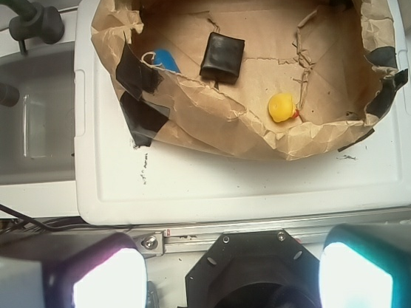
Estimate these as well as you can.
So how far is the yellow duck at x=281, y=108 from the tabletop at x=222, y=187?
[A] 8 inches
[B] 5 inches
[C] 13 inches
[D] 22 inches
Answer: B
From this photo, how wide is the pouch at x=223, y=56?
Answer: 2 inches
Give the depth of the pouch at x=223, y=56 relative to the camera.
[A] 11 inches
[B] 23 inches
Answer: A
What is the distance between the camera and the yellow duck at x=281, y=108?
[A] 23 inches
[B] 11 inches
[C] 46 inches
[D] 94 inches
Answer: B
